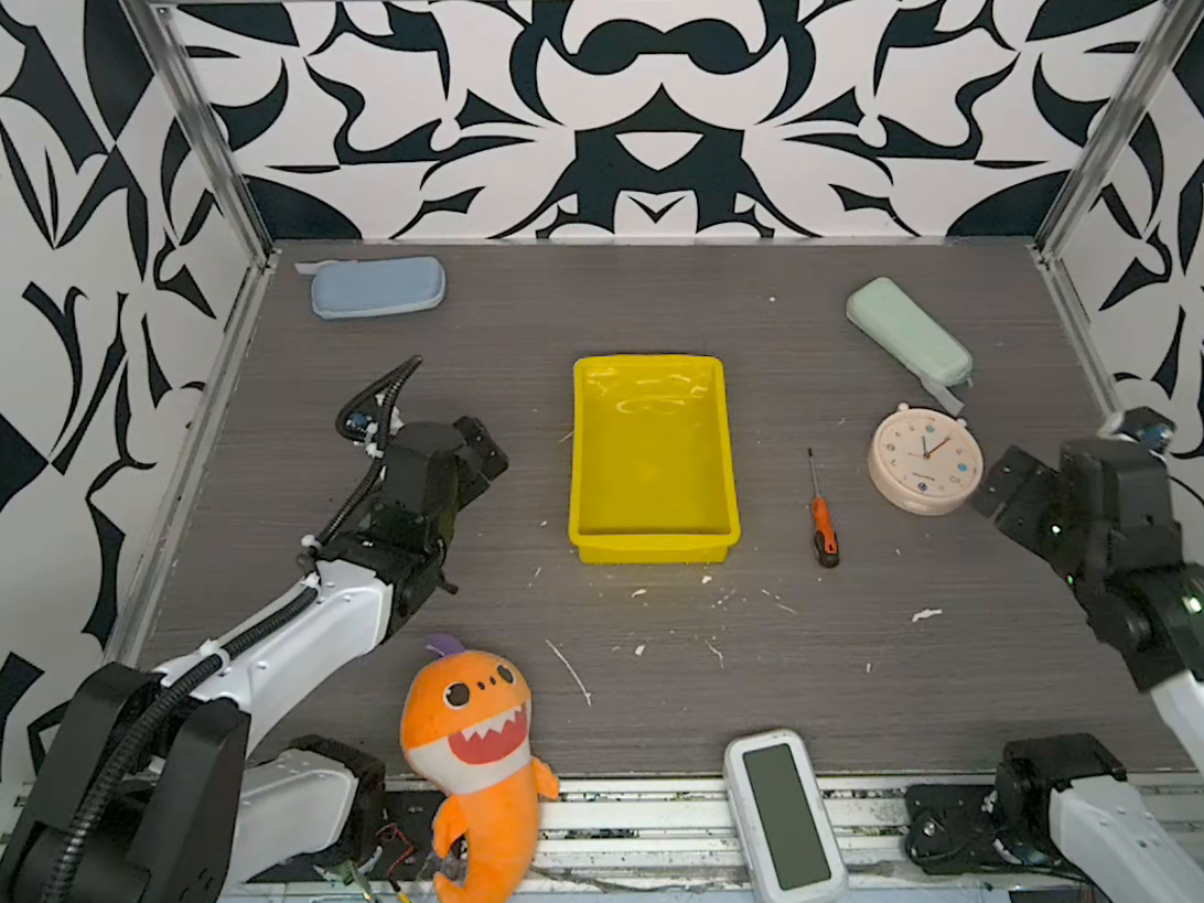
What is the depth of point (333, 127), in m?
1.128
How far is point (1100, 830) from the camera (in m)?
0.602
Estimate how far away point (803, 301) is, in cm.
116.7
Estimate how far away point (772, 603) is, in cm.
89.7
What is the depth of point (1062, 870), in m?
0.733
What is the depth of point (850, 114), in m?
1.121
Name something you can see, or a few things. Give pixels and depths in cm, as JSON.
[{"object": "orange shark plush toy", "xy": [466, 721], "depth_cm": 74.1}, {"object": "yellow plastic bin", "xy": [653, 479], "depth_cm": 99.3}, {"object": "white digital timer", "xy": [797, 861], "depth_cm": 70.0}, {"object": "green glasses case", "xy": [889, 312], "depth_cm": 112.7}, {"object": "orange handled screwdriver", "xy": [826, 545], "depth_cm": 91.4}, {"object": "blue glasses case", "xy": [376, 286], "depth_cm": 114.6}]
